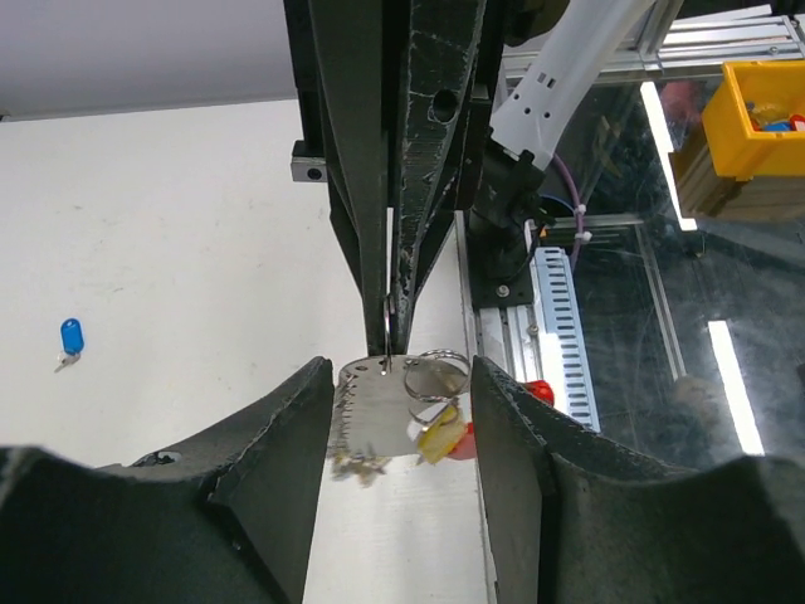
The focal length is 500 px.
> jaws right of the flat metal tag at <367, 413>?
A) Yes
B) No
A) Yes
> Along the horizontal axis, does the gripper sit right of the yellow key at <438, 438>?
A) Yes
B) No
B) No
